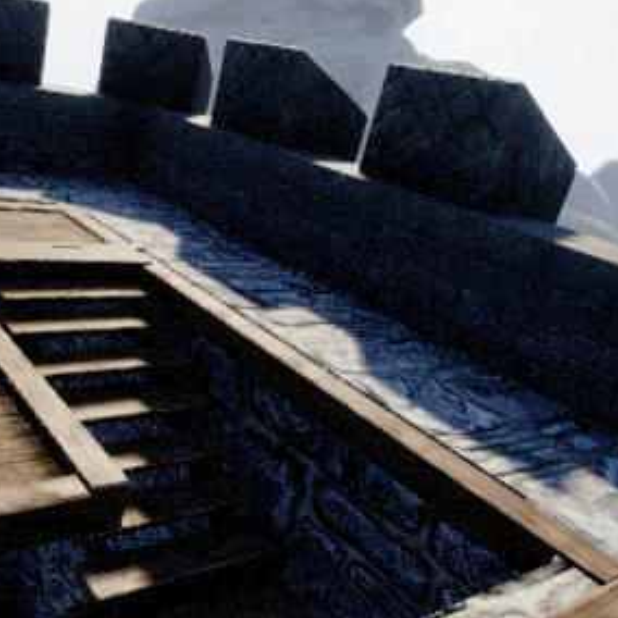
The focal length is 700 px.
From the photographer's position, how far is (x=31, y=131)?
8.26 meters

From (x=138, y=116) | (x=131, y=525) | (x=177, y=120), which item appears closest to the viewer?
(x=131, y=525)

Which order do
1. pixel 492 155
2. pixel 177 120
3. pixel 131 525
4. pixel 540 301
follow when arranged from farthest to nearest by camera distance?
1. pixel 177 120
2. pixel 492 155
3. pixel 540 301
4. pixel 131 525

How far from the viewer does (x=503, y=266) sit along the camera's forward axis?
18.0ft

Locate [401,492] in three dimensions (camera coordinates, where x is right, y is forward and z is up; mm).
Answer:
(521, 4315, -1107)

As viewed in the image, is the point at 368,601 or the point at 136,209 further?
the point at 136,209

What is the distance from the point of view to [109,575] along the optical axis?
3956 millimetres

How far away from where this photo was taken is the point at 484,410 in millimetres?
4755

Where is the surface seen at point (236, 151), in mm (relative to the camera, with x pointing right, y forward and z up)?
(-837, 7663, 1715)

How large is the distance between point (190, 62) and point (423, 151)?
432cm

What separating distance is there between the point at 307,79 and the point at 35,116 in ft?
11.1

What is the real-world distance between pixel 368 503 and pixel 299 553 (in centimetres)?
81

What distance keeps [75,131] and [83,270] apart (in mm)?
3746

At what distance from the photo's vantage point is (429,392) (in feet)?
15.7

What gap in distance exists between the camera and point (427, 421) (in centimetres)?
434

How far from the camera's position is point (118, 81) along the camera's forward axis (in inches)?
367

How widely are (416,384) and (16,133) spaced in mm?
6018

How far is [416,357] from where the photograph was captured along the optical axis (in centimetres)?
540

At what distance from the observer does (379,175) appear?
6.65 metres

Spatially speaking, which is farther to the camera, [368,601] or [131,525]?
[368,601]

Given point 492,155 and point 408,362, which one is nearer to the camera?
point 408,362

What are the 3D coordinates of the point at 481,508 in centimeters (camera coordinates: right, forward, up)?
(80, 356, -97)

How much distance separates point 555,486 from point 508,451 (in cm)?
34
